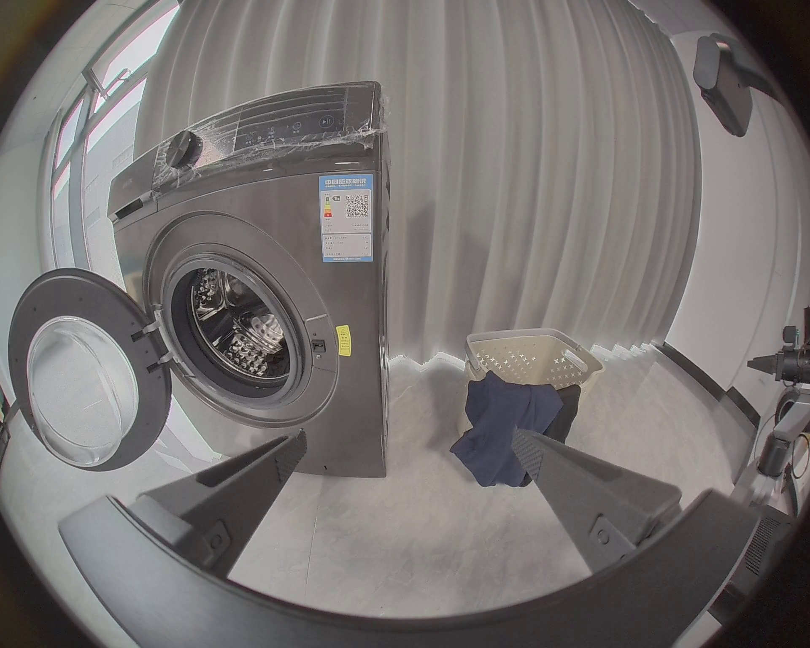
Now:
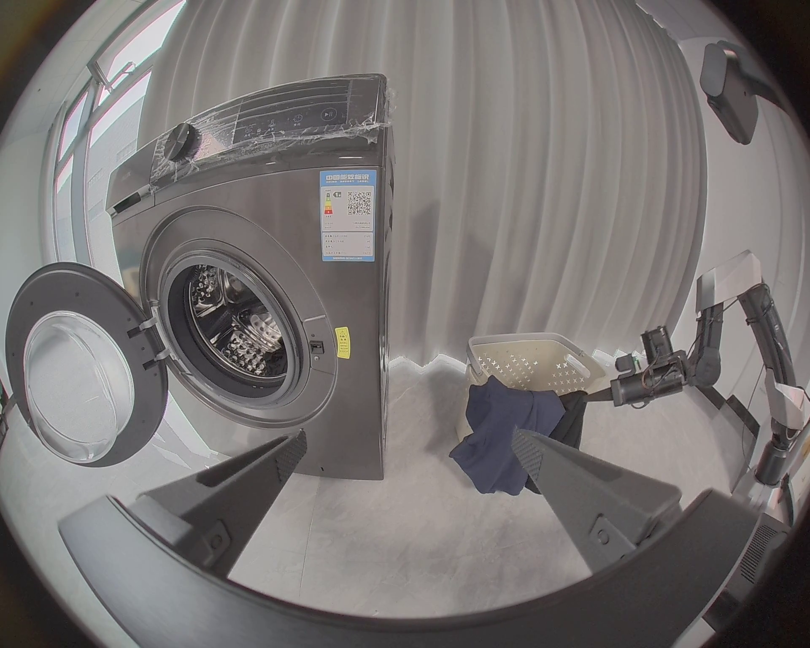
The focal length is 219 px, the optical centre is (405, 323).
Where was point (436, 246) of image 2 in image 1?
[432, 245]
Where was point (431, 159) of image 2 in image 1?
[426, 160]
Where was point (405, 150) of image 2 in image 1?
[400, 152]
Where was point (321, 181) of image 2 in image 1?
[320, 186]
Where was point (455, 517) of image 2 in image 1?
[458, 512]
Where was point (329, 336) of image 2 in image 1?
[331, 334]
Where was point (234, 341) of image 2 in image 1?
[236, 343]
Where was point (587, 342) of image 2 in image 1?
[585, 337]
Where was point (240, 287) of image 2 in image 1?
[241, 290]
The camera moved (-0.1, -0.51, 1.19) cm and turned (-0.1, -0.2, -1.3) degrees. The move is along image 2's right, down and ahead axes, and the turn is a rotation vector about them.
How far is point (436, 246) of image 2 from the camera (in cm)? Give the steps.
Match in image 1: (432, 245)
Lens distortion: small
Corrected for the turn = (432, 245) rotated by (0.1, 0.2, 1.3) degrees = (435, 245)
Parallax in x = 435 - 436 = -1 px, too small to triangulate
Depth ≈ 76.1 cm
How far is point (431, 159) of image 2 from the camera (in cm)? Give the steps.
Match in image 1: (426, 160)
Lens distortion: too large to triangulate
Depth ≈ 64.4 cm
